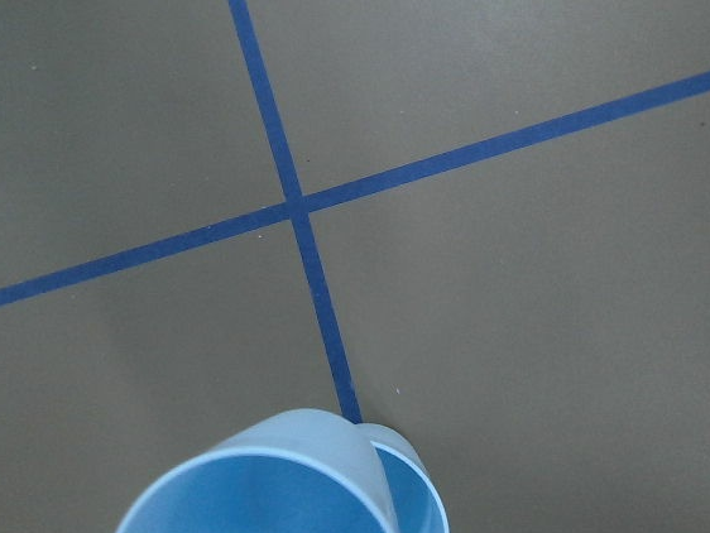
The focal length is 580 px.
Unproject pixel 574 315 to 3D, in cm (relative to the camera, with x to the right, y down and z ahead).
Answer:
(11.4, 2.5, 30.4)

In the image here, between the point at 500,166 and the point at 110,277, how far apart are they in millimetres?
228

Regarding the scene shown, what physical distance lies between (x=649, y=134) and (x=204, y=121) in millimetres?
243

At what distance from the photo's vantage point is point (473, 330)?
0.310 metres

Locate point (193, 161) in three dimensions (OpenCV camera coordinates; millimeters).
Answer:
(-92, -60, 333)

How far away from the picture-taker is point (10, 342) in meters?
0.340

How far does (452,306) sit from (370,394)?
6.5 cm

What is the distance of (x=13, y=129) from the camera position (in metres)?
0.347

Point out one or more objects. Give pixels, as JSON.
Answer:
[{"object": "held cup", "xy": [263, 504]}]

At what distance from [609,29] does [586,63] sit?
22 millimetres

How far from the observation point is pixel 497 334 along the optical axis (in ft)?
1.010

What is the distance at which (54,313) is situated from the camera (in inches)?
13.31

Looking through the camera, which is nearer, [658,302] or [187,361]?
[658,302]

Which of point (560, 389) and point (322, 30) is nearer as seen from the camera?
point (560, 389)

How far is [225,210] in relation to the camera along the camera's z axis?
0.329m

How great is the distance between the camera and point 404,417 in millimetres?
311

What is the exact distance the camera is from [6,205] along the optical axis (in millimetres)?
345

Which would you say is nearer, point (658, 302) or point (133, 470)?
point (658, 302)
